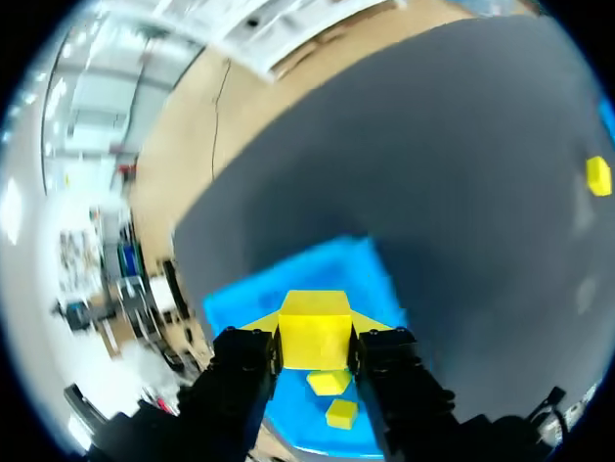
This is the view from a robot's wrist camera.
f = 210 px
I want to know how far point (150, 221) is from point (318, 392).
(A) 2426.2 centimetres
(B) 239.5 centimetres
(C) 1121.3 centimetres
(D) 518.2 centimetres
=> (B)
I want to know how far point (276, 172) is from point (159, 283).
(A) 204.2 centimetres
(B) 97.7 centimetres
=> (A)
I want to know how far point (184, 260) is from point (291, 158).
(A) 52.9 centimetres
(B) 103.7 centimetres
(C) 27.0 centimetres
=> (C)
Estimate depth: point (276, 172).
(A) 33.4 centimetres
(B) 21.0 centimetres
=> (B)
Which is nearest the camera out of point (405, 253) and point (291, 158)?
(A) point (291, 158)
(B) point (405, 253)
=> (B)
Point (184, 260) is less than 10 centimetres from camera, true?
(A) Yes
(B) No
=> (B)
